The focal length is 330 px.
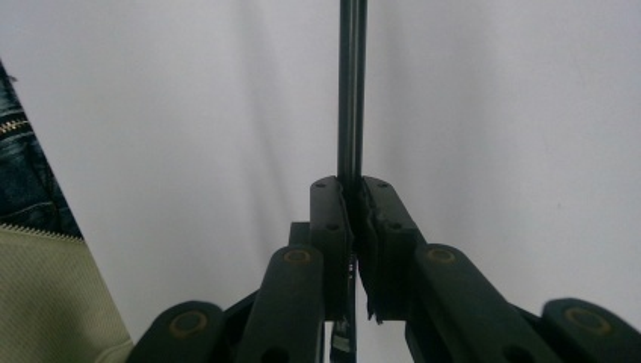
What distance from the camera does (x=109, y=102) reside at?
159 millimetres

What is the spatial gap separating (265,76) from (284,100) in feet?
0.05

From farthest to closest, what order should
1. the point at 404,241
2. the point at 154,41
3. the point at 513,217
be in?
the point at 513,217
the point at 154,41
the point at 404,241

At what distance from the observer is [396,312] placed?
76 millimetres

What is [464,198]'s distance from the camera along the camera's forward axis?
17.9 cm

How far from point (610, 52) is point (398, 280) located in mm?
182

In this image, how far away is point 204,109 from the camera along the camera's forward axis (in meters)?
0.16

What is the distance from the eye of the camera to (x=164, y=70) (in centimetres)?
15.7

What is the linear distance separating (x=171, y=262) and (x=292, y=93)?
11.1cm

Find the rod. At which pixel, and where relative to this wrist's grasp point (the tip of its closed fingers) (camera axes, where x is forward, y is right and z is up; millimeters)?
(351,91), offset (-30, -1, 29)

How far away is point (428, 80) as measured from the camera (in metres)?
0.17

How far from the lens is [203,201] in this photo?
172 millimetres

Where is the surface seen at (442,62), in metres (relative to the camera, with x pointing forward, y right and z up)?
(0.163, 0.061, 0.059)

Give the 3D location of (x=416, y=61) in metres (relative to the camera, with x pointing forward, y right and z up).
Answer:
(0.163, 0.048, 0.060)

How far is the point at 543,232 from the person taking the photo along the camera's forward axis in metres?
0.18

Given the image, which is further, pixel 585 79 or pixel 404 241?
pixel 585 79

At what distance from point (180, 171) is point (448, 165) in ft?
0.46

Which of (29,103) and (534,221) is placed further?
(534,221)
